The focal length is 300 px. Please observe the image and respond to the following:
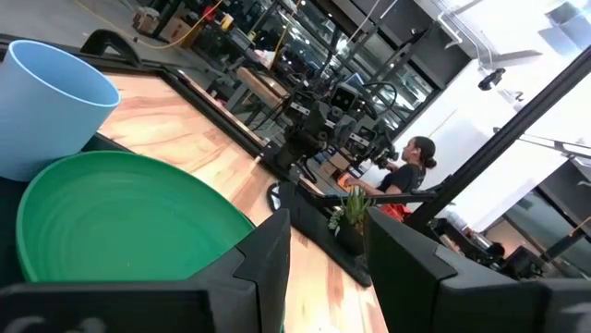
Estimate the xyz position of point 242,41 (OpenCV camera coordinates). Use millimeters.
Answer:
(-774, -1769, 4111)

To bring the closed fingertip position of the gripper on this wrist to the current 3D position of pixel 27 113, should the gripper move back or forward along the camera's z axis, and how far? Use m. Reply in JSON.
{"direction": "forward", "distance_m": 0.113}

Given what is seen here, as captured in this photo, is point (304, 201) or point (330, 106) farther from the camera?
point (304, 201)

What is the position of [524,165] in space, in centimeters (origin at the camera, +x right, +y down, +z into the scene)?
(298.2, -5.8, 389.5)

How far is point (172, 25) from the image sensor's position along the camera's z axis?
4247 mm

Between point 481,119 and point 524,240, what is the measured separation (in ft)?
6.062

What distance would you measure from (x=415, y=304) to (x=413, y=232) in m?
0.021

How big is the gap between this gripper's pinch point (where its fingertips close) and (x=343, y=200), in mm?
647

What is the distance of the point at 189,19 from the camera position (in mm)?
4193

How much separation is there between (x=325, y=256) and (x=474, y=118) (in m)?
4.877

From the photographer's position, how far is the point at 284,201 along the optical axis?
2.097ft

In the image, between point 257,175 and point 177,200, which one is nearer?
point 177,200

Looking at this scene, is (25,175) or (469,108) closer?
(25,175)

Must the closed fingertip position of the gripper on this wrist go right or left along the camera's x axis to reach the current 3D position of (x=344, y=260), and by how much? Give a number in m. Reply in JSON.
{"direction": "right", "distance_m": 0.088}

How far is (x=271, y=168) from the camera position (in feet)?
2.521

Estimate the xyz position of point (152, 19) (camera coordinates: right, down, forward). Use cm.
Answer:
(-204.6, -209.8, 416.0)

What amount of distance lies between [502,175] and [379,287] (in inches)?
186.81

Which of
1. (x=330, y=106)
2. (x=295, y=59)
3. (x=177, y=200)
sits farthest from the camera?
(x=295, y=59)

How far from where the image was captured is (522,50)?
404.9 cm

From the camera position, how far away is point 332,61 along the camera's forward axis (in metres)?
4.254

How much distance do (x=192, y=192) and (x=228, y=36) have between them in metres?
4.216

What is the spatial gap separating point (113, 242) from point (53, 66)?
168mm

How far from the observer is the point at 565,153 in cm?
347.1

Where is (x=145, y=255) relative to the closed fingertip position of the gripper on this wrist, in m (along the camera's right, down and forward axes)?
(-0.158, 0.064, 0.178)

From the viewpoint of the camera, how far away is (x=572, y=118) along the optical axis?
134.96 inches

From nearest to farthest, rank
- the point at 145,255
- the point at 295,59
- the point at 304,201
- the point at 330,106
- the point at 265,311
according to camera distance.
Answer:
1. the point at 265,311
2. the point at 145,255
3. the point at 330,106
4. the point at 304,201
5. the point at 295,59

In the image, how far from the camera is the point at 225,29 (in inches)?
160.63
